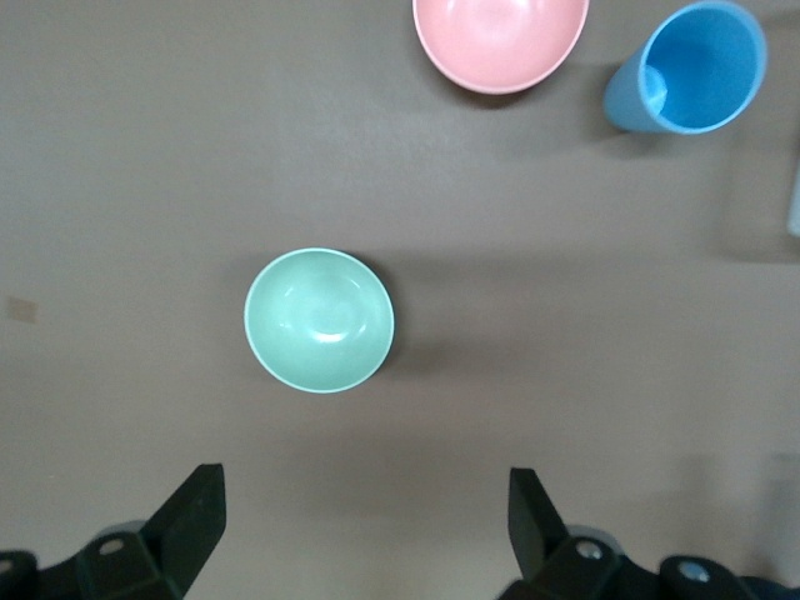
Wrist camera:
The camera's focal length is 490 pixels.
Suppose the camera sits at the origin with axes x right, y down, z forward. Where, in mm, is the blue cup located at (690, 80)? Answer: [234, -181, 390]
